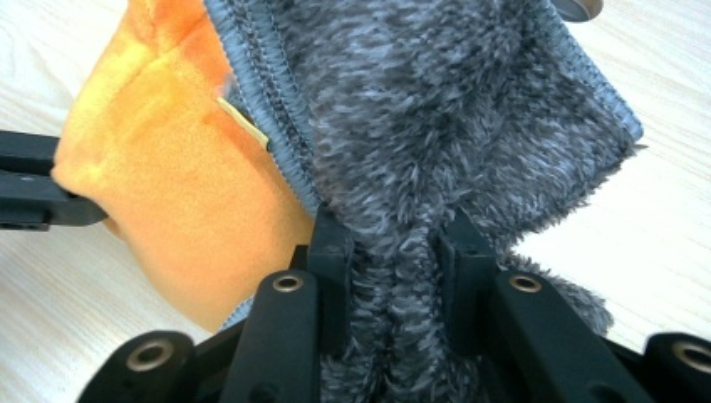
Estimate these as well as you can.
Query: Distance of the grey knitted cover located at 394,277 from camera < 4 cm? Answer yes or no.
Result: no
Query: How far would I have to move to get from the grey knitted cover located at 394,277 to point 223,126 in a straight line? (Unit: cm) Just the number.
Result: 5.6
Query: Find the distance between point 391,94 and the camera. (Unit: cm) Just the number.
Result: 7.4
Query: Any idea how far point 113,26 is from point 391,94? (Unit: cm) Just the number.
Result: 29.5
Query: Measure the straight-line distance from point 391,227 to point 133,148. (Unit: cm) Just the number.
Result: 7.5
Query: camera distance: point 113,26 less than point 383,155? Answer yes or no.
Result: no
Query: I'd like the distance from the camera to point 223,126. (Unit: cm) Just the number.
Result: 9.2
